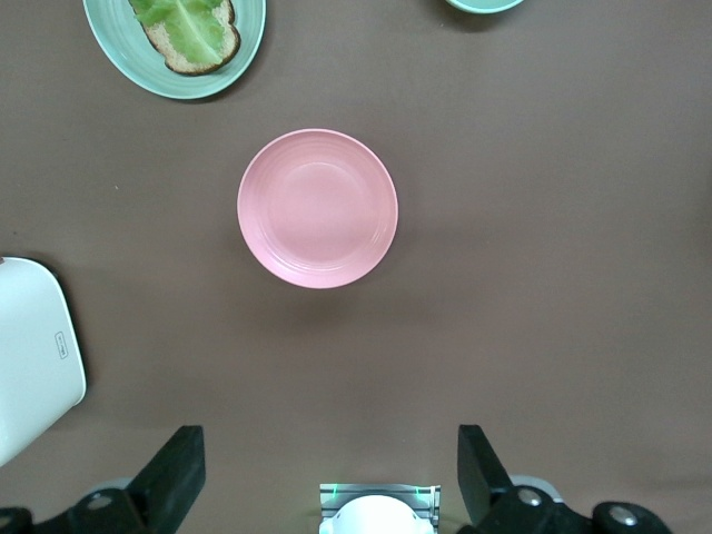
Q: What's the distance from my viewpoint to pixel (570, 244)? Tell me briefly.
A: Roughly 56.2 centimetres from the viewpoint.
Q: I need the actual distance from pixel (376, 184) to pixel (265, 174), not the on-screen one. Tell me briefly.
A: The distance is about 13.9 centimetres.
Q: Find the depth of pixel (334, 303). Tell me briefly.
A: Somewhere near 59.5 centimetres.
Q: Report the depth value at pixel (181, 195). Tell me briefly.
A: The depth is 55.5 centimetres.
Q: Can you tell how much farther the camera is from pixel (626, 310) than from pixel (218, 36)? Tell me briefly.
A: 11.9 centimetres, approximately.
